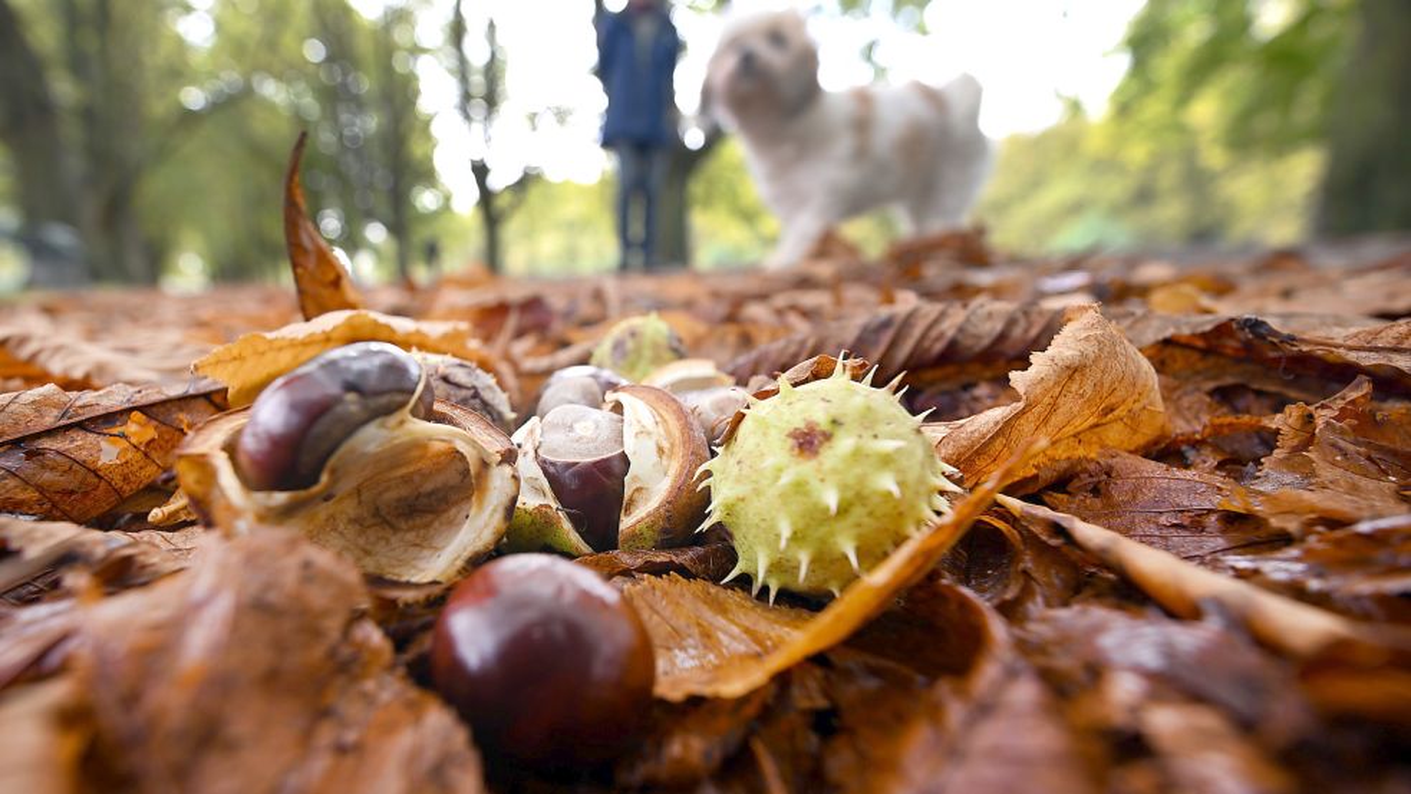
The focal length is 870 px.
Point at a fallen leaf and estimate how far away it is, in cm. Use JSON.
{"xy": [780, 636], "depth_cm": 15.0}
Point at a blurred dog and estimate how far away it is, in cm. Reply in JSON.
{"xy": [843, 135], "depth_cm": 123.0}
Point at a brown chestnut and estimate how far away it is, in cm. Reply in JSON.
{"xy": [543, 661], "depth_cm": 12.5}
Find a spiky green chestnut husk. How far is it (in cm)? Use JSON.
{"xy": [824, 484], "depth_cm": 15.5}
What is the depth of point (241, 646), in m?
0.11
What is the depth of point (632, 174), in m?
1.34
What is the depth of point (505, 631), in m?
0.13
